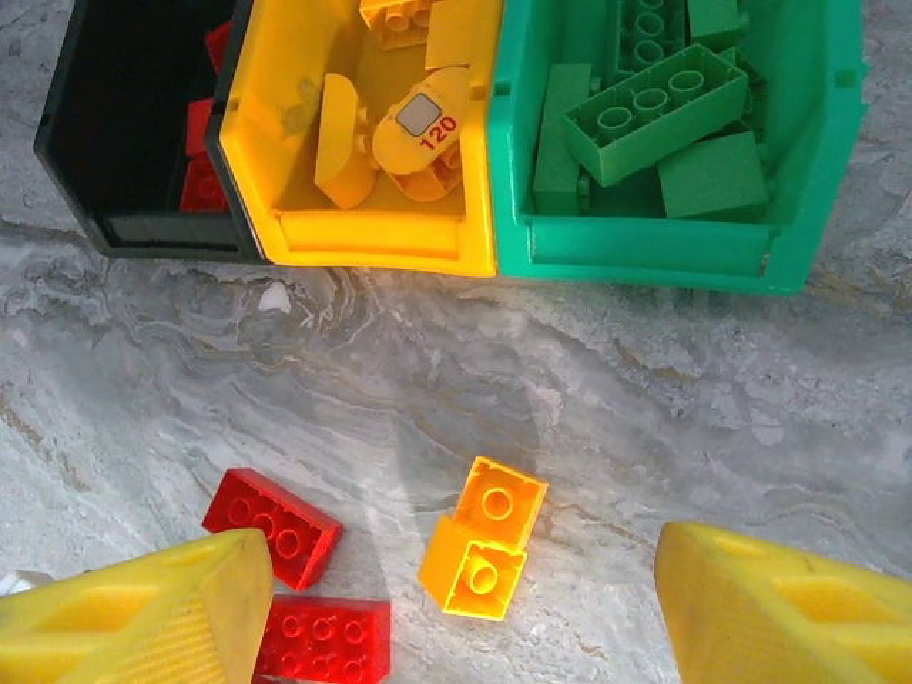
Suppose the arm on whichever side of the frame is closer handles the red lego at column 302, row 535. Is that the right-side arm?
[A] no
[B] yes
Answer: A
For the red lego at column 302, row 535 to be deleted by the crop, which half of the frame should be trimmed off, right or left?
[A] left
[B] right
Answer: A
